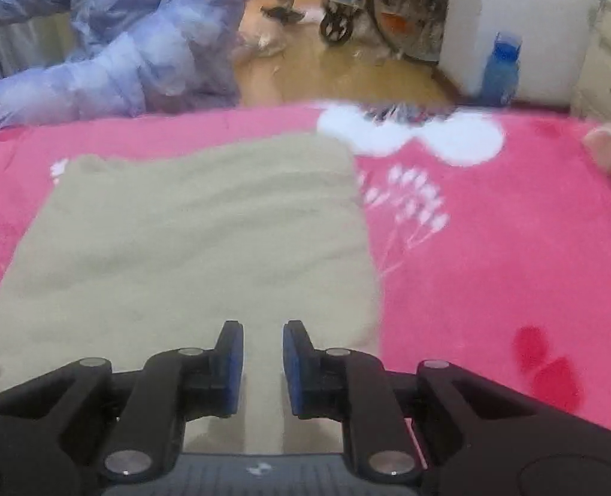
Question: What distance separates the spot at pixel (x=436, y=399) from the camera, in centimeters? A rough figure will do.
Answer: 8 cm

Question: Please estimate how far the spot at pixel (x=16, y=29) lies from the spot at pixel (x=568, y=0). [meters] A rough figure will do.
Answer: 1.71 m

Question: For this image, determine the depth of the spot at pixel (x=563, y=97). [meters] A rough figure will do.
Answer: 1.31 m

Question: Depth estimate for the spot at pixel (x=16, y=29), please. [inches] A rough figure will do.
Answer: 40 in

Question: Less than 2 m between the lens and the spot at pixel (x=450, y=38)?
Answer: Yes

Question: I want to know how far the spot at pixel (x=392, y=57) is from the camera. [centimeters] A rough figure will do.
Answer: 174 cm

